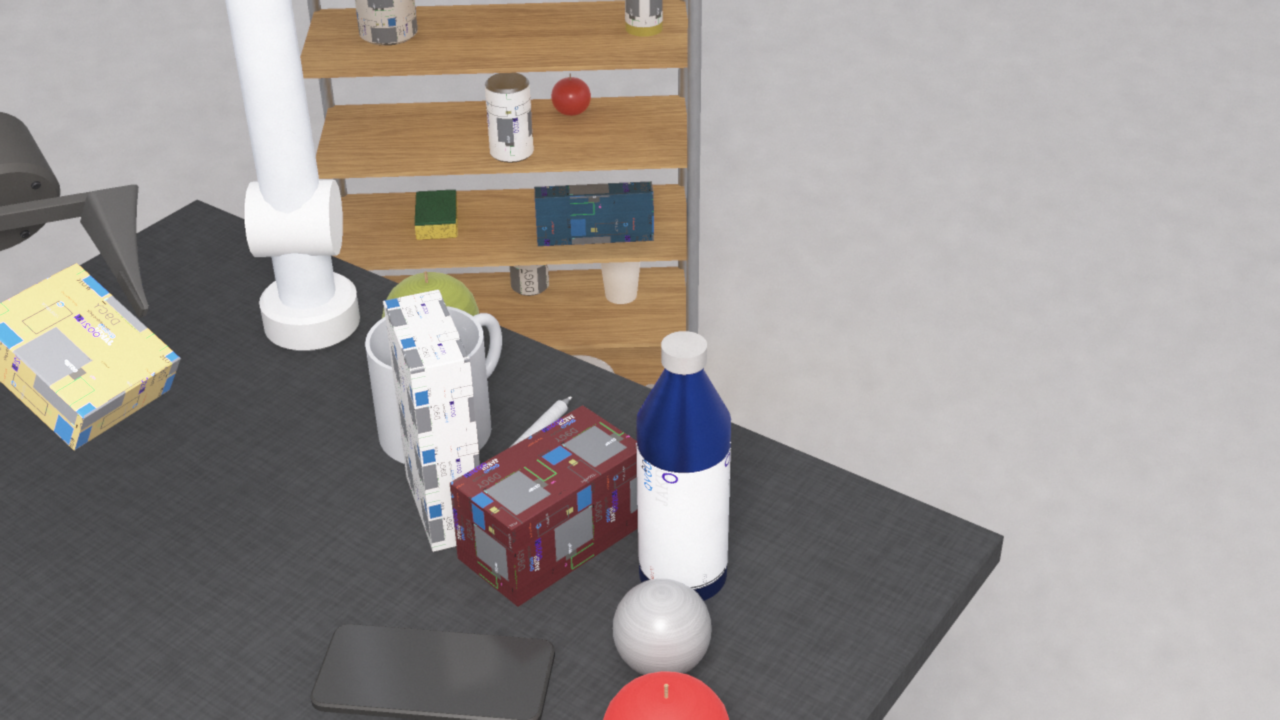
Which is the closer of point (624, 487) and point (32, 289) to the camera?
point (32, 289)

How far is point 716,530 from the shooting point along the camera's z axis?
1.09 meters

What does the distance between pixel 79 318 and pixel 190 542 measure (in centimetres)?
43.8

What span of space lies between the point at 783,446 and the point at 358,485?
339 millimetres

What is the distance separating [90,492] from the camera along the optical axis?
4.041 ft

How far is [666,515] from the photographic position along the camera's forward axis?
1.08 metres

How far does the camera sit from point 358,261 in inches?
97.16

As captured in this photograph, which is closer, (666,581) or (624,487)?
(666,581)

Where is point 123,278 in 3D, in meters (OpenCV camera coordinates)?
(-0.269, -0.042, 0.820)

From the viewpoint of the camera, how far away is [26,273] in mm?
3072

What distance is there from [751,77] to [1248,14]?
4.289ft

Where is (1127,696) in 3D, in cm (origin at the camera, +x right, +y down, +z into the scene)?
(67.4, 46.5, 217.6)

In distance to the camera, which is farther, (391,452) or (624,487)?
(391,452)

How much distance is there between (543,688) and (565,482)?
0.486 ft

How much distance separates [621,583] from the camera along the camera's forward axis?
45.02 inches

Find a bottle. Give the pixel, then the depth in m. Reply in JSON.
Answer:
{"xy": [684, 472], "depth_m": 1.052}

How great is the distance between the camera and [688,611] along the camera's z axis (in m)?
1.04

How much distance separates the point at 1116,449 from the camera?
260.2 cm
